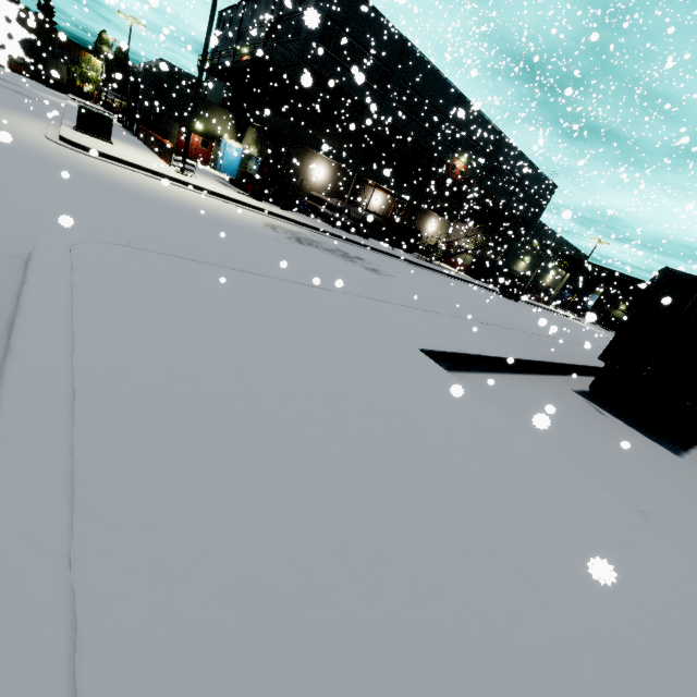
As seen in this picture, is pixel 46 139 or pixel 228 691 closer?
pixel 228 691

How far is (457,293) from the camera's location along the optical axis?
2033 centimetres

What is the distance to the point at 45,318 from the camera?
2918 mm

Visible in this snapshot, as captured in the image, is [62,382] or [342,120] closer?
[62,382]

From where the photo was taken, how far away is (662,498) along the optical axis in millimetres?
5918

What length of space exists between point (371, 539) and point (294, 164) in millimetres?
31257

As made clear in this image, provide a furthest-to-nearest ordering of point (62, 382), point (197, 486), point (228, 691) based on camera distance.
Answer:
point (62, 382), point (197, 486), point (228, 691)

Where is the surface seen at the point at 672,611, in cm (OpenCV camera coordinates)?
(257, 209, 277)

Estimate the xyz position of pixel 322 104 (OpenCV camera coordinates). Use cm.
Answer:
(-199, -1901, 2709)

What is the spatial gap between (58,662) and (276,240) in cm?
1243

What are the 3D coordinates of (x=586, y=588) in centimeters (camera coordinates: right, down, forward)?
(179, 180, 262)

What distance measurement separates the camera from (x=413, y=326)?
7.88 meters

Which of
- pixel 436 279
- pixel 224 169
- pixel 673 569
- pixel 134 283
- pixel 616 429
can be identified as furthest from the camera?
pixel 224 169

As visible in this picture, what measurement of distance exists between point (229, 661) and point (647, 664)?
8.66 ft

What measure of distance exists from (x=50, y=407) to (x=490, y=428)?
4.46 meters

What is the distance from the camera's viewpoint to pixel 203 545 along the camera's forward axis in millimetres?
1815

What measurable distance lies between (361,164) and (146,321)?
102 ft

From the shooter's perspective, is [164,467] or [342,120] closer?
[164,467]

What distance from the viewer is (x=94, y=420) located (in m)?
2.24

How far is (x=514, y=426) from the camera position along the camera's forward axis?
4914 millimetres

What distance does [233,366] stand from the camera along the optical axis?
11.3 feet

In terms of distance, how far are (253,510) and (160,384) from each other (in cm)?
134

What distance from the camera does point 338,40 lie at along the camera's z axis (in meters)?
25.8
